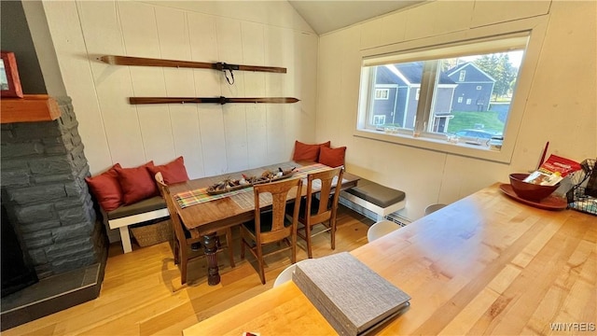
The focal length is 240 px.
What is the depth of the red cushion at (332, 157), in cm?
316.8
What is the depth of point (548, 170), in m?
1.49
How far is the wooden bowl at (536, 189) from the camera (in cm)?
147.7
